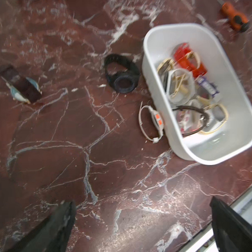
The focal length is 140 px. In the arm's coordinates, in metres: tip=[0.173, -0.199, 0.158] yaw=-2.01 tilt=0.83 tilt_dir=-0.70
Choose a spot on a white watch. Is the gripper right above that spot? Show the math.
White watch: at (151, 121)
Going straight down, the gripper lands at: (118, 188)
Gap right in the image ≈ 0.060 m
Gap up in the image ≈ 0.112 m
Image right, in the arm's axes = (cos(yaw), sin(yaw)) = (cos(-2.01), sin(-2.01)) = (-0.425, -0.905)
Image up, in the arm's axes = (-sin(yaw), cos(yaw)) = (0.905, -0.425)
Move = gap right × image right + gap up × image up = 0.060 × (-0.425, -0.905) + 0.112 × (0.905, -0.425) = (0.076, -0.102) m
Goal = tip + move = (0.173, -0.199) + (0.076, -0.102) = (0.249, -0.301) m
Length of the move = √(0.076² + (-0.102)²) = 0.127 m
Lined up (within 0.02 m)? 0.127 ≥ 0.02, so no
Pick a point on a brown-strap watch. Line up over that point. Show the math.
Brown-strap watch: at (19, 84)
Going straight down, the gripper lands at: (118, 188)
Gap right in the image ≈ -0.141 m
Gap up in the image ≈ 0.125 m
Image right, in the arm's axes = (cos(yaw), sin(yaw)) = (cos(-2.01), sin(-2.01)) = (-0.425, -0.905)
Image up, in the arm's axes = (-sin(yaw), cos(yaw)) = (0.905, -0.425)
Move = gap right × image right + gap up × image up = -0.141 × (-0.425, -0.905) + 0.125 × (0.905, -0.425) = (0.173, 0.074) m
Goal = tip + move = (0.173, -0.199) + (0.173, 0.074) = (0.346, -0.125) m
Length of the move = √(0.173² + 0.074²) = 0.188 m
Lined up before the move (within 0.02 m)? 0.188 ≥ 0.02, so no
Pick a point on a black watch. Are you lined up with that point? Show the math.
Black watch: at (122, 74)
Going straight down, the gripper lands at: (118, 188)
Gap right in the image ≈ -0.007 m (measured parallel to the ground, though from here the point appears right of the landing spot)
Gap up in the image ≈ 0.172 m
Image right, in the arm's axes = (cos(yaw), sin(yaw)) = (cos(-2.01), sin(-2.01)) = (-0.425, -0.905)
Image up, in the arm's axes = (-sin(yaw), cos(yaw)) = (0.905, -0.425)
Move = gap right × image right + gap up × image up = -0.007 × (-0.425, -0.905) + 0.172 × (0.905, -0.425) = (0.159, -0.067) m
Goal = tip + move = (0.173, -0.199) + (0.159, -0.067) = (0.332, -0.266) m
Length of the move = √(0.159² + (-0.067)²) = 0.173 m
Lined up (within 0.02 m)? 0.173 ≥ 0.02, so no
